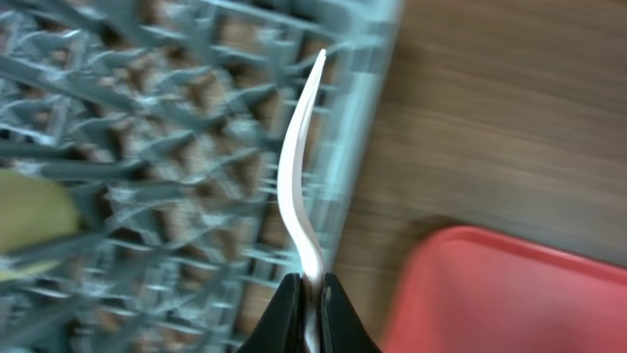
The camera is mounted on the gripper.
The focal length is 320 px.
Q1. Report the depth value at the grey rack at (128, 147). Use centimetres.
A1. 26cm

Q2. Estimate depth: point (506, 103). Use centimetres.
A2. 28cm

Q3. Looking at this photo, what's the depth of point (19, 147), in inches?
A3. 9in

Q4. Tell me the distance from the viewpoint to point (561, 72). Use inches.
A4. 11in

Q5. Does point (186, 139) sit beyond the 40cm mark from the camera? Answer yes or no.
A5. no

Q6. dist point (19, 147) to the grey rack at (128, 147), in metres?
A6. 0.07m

